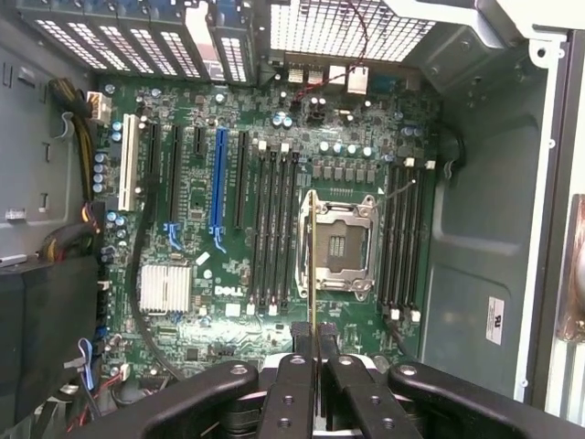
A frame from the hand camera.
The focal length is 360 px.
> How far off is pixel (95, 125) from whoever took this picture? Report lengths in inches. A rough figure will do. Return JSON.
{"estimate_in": 13}
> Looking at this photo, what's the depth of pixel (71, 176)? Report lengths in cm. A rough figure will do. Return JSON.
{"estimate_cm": 31}
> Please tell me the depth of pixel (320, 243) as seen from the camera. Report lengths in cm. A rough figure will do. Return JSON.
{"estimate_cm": 34}
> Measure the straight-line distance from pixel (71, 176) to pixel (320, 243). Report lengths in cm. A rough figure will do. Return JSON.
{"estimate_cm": 23}
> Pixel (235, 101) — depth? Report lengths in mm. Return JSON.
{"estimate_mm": 336}
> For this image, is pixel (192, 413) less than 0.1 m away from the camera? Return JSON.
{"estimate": true}
